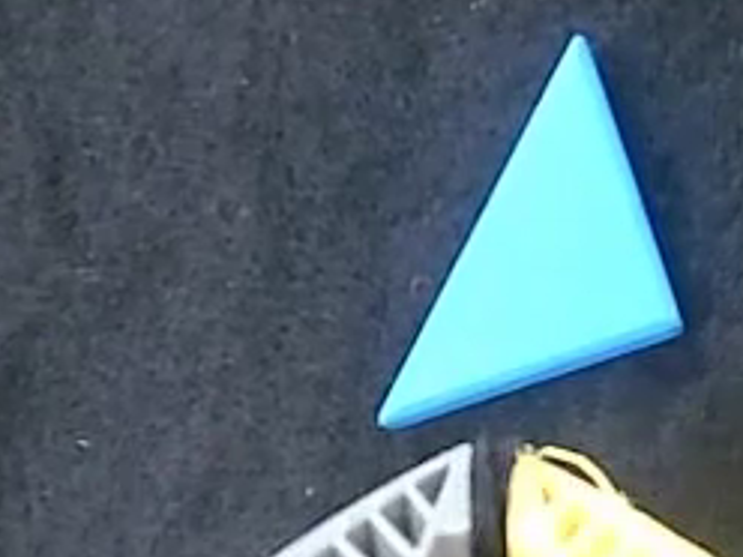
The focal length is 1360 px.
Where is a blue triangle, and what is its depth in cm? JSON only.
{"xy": [537, 247], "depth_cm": 14.0}
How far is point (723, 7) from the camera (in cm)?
15.1
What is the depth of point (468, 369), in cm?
14.0
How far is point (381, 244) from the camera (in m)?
0.153
